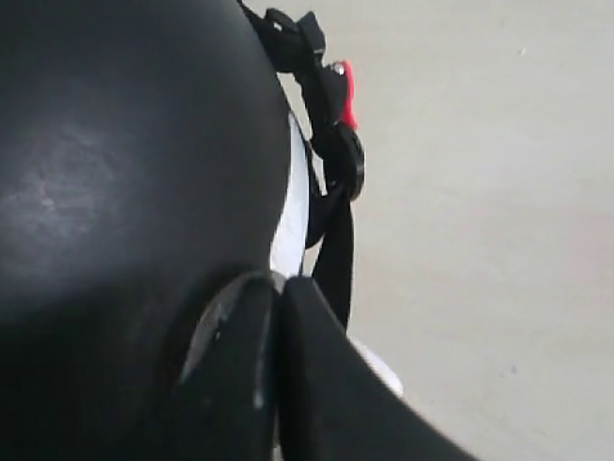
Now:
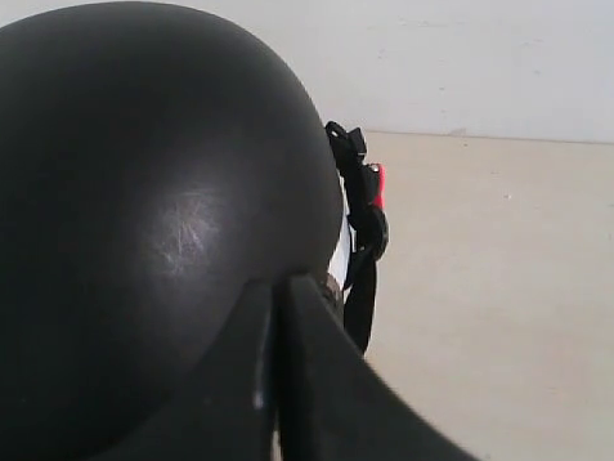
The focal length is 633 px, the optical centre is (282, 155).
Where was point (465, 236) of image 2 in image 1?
[473, 105]
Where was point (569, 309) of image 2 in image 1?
[602, 181]
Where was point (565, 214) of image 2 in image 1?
[592, 64]
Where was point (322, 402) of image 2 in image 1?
on the gripper
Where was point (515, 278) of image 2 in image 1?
[535, 150]
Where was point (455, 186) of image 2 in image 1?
[457, 45]
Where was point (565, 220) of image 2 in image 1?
[592, 72]
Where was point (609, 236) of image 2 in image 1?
out of view
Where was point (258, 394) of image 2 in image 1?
on the gripper
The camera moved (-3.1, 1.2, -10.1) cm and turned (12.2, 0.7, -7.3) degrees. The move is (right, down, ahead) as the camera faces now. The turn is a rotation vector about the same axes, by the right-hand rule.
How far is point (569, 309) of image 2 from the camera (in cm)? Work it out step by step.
Same point in image 1: (602, 181)
Lens distortion: small
Without the rotation = (602, 181) rotated by (-12.2, -0.7, 7.3) degrees = (590, 360)
Shift in y = 360 - 309 = 51 px
Pixels from centre = 360 - 155 = 205 px
Depth = (focal length × move down - pixels from centre × move ahead) / shift = (633 × 1.2 - 205 × (-10.1)) / 51 = (759.6 - (-2070.5)) / 51 = 2830.1 / 51 = 55.5 cm
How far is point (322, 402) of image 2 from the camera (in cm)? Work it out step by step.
Same point in image 1: it moves with the camera, so can't triangulate
Depth ≈ 7.6 cm
